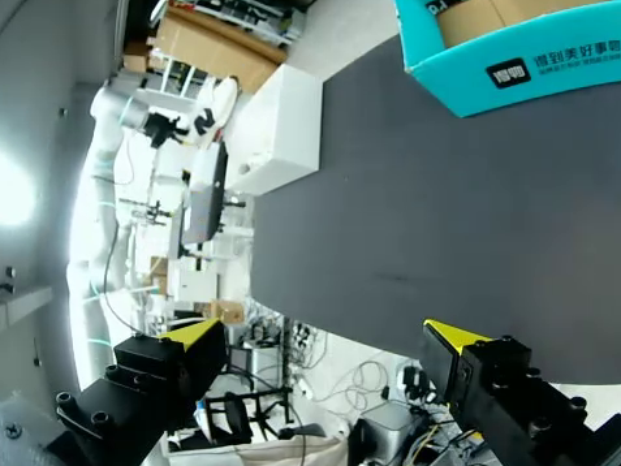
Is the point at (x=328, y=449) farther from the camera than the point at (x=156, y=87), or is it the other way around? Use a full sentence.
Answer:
Comparing the point at (x=156, y=87) and the point at (x=328, y=449), the more distant object is the point at (x=156, y=87).
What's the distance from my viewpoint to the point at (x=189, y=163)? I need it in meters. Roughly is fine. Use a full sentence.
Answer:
Along the camera's viewing axis, the point at (x=189, y=163) is 4.9m out.
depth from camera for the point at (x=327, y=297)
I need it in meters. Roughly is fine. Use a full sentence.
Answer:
The distance between the lens and the point at (x=327, y=297) is 0.6m.
